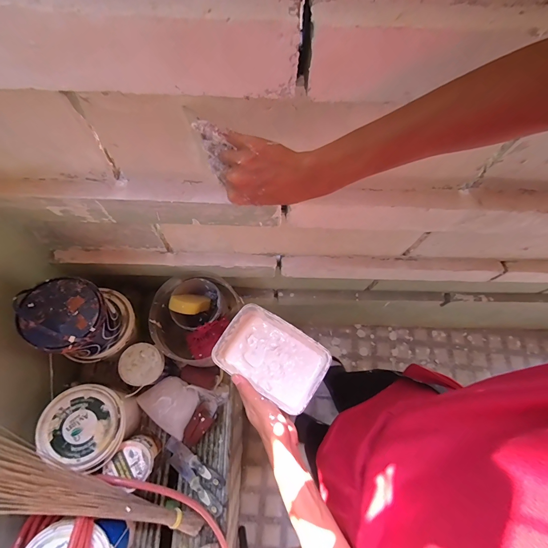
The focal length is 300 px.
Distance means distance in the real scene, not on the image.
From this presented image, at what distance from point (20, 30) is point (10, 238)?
0.539 m

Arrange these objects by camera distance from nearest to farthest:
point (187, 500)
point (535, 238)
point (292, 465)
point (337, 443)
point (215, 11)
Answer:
point (215, 11), point (292, 465), point (337, 443), point (535, 238), point (187, 500)

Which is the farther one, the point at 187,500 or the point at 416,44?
the point at 187,500

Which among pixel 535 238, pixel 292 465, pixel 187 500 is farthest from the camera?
pixel 187 500

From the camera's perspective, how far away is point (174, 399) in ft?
2.704

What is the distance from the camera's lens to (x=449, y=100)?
283 mm

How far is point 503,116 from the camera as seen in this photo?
0.880 ft

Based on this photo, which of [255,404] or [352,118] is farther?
[255,404]

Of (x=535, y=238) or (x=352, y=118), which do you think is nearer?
(x=352, y=118)

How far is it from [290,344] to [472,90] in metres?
0.409

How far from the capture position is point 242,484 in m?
1.323

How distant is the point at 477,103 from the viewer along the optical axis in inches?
10.89

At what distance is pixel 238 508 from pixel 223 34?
5.197 ft

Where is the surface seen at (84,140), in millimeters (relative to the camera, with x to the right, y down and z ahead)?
(-287, -203, 452)

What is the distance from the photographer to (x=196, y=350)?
0.834 m

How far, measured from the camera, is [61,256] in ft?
2.577

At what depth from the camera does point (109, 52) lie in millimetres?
293

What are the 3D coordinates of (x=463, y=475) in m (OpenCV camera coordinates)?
(0.179, 0.191, 0.282)

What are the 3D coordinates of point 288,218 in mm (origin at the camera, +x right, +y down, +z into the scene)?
(30, -110, 590)

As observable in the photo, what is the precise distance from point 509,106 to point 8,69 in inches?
19.15

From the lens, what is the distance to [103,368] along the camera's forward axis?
937mm

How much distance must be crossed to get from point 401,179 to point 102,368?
985 mm

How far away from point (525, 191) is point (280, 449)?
0.624 metres
